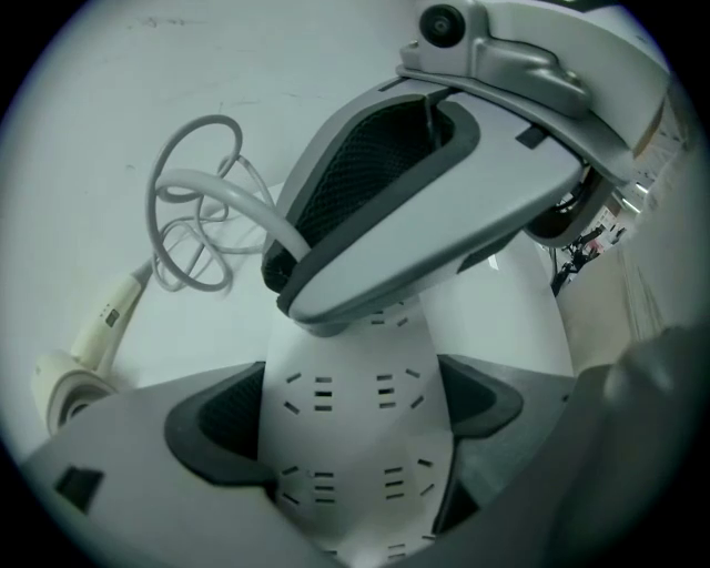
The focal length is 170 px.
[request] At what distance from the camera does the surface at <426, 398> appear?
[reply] 6.6 centimetres.
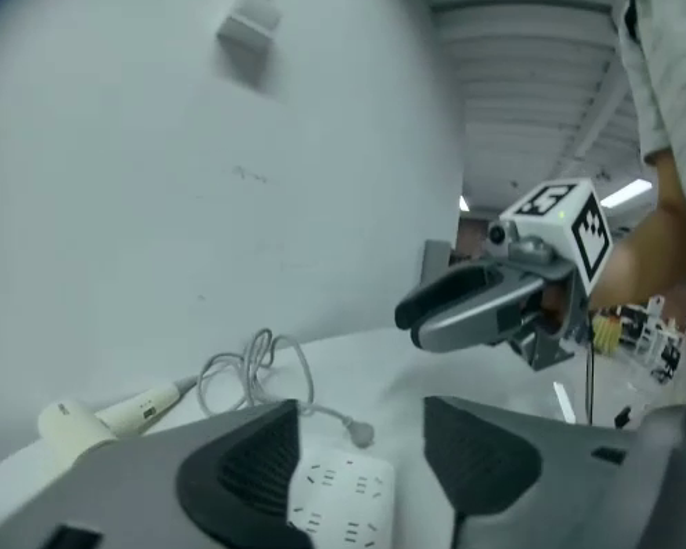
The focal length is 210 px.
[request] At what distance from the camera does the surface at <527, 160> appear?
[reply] 222.6 centimetres.
